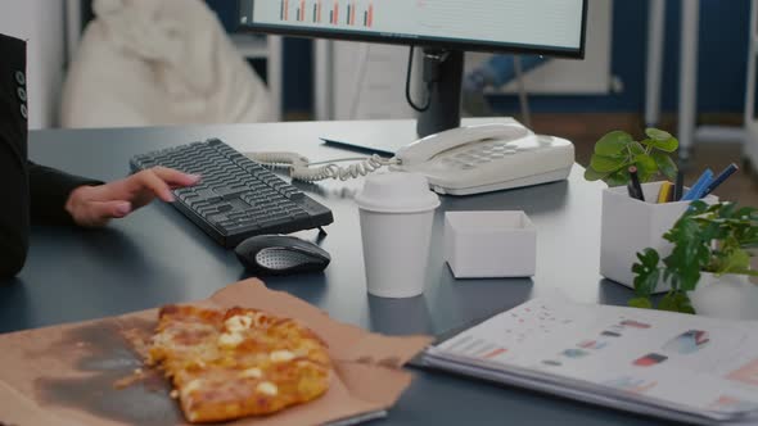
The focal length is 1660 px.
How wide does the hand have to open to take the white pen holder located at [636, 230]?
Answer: 0.11m
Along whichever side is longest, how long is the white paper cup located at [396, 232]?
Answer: 0.12m
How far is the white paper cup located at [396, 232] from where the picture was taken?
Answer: 1.60m
